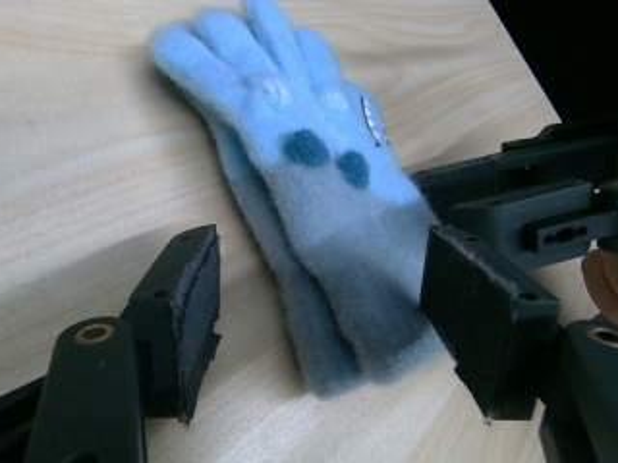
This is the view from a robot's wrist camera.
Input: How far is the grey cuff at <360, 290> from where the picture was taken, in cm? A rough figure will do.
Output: Approx. 12 centimetres.
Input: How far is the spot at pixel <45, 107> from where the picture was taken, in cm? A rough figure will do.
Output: Approx. 10 centimetres.
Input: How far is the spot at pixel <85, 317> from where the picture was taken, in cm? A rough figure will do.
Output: Approx. 9 centimetres.
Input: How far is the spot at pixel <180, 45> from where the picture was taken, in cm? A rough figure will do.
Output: Approx. 12 centimetres.
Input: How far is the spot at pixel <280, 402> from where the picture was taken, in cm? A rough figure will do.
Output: Approx. 11 centimetres.
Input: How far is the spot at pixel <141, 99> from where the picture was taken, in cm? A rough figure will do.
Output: Approx. 12 centimetres.
